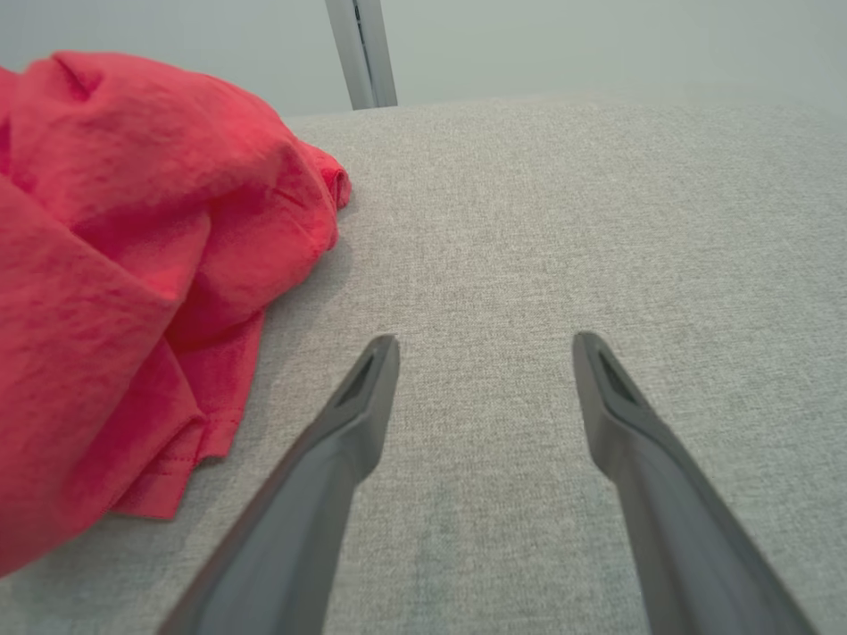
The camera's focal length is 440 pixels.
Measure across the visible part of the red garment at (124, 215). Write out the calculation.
True size ~ 13.8 cm
Edge pixels: (124, 55), (124, 512)
Apparent size = 512 - 55 = 457 px
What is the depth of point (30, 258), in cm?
9.6
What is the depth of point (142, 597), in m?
0.13
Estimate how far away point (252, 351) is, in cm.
17.3
